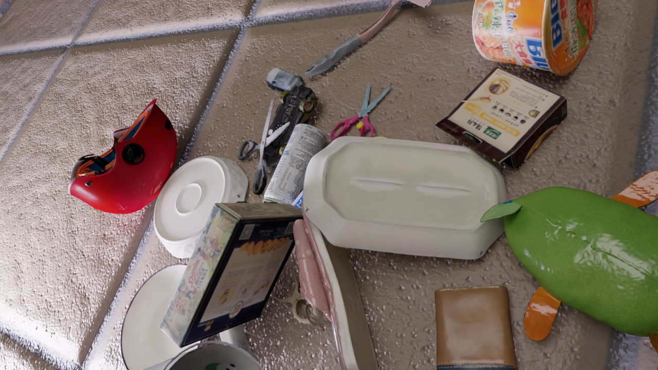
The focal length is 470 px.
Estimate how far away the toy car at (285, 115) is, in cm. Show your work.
Edge pixels: (304, 85), (273, 166)
Actual size across the line of sight ≈ 15.5 cm
Size in the image = √((304 − 273)² + (166 − 85)²) = 87 px
Depth = focal length × actual size ÷ size in the image = 470 × 15.5 ÷ 87 = 83.7 cm
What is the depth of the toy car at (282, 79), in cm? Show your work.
Edge pixels: (269, 72), (303, 84)
Actual size across the line of sight ≈ 7.0 cm
Size in the image = √((303 − 269)² + (84 − 72)²) = 36 px
Depth = focal length × actual size ÷ size in the image = 470 × 7.0 ÷ 36 = 91.4 cm
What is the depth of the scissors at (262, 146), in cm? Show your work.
Edge pixels: (273, 99), (257, 194)
Actual size across the line of sight ≈ 17.0 cm
Size in the image = √((273 − 257)² + (194 − 99)²) = 96 px
Depth = focal length × actual size ÷ size in the image = 470 × 17.0 ÷ 96 = 83.2 cm
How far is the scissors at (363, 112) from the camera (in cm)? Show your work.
Edge pixels: (330, 138), (390, 87)
Actual size across the line of sight ≈ 13.2 cm
Size in the image = √((390 − 330)² + (138 − 87)²) = 79 px
Depth = focal length × actual size ÷ size in the image = 470 × 13.2 ÷ 79 = 78.5 cm
